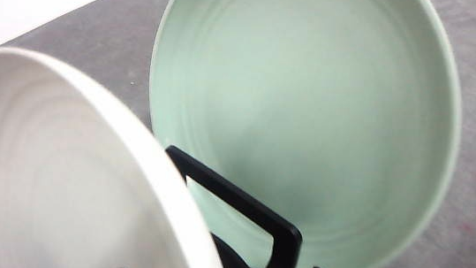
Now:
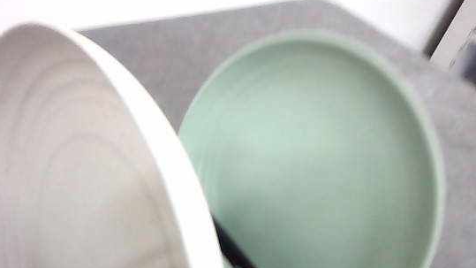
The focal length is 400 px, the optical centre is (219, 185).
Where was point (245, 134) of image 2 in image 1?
[219, 69]
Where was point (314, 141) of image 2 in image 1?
[294, 46]
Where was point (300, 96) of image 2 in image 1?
[265, 2]
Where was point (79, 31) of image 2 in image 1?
[35, 29]
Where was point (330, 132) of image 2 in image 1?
[308, 29]
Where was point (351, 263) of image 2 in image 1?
[372, 168]
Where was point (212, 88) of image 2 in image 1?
[169, 28]
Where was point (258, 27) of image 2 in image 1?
out of view
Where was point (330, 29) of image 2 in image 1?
out of view
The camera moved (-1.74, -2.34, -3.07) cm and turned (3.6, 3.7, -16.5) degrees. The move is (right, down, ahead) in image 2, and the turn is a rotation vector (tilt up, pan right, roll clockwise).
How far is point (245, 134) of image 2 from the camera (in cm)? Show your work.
In image 1: (219, 69)
Lens distortion: small
Corrected for the turn = (219, 69) rotated by (-3.6, -3.7, 16.5) degrees = (223, 97)
Parallax in y = 97 - 134 = -37 px
Pixels from centre = 97 - 185 = -88 px
Depth = (focal length * move down - pixels from centre * move ahead) / parallax = (400 * (-2.34) - (-88) * (-3.07)) / (-37) = (-936 - 270.16) / (-37) = -1206.16 / (-37) = 32.6 cm
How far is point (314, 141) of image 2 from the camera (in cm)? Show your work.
In image 1: (294, 46)
Lens distortion: small
Corrected for the turn = (294, 46) rotated by (-3.6, -3.7, 16.5) degrees = (298, 97)
Parallax in y = 97 - 141 = -44 px
Pixels from centre = 97 - 185 = -88 px
Depth = (focal length * move down - pixels from centre * move ahead) / parallax = (400 * (-2.34) - (-88) * (-3.07)) / (-44) = (-936 - 270.16) / (-44) = -1206.16 / (-44) = 27.4 cm
